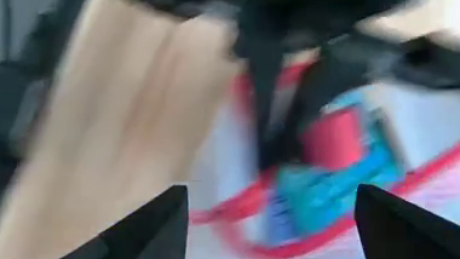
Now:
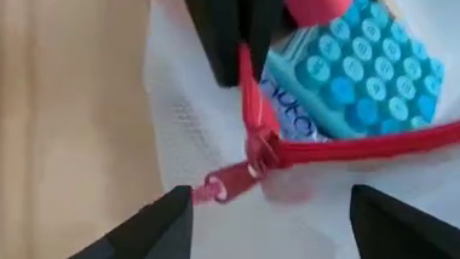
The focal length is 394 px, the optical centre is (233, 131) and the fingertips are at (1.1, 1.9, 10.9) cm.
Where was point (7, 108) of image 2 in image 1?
[128, 142]
